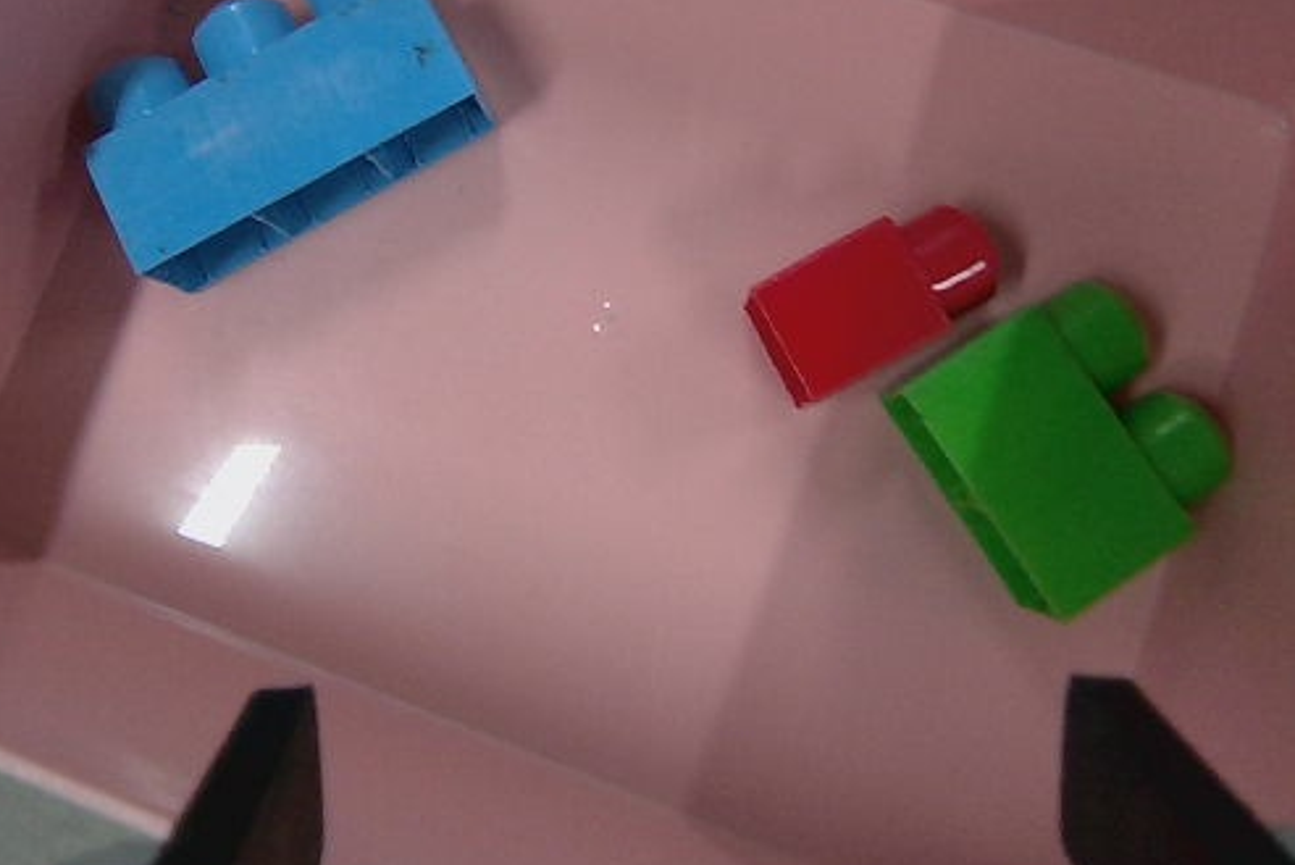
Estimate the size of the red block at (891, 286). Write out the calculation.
Real size ≈ 6.5 cm
Opposite edges: (768, 352), (989, 235)
Size in the image = √((989 - 768)² + (352 - 235)²) = 250 px
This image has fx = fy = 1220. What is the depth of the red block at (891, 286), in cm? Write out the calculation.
Depth = focal length · real size / size in the image = 1220 · 6.5 / 250 = 31.7 cm
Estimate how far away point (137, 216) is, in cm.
31.0
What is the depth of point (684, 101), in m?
0.35
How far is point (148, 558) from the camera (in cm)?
34.3
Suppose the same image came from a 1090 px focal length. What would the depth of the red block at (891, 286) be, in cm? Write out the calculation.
Depth = focal length · real size / size in the image = 1090 · 6.5 / 250 = 28.3 cm
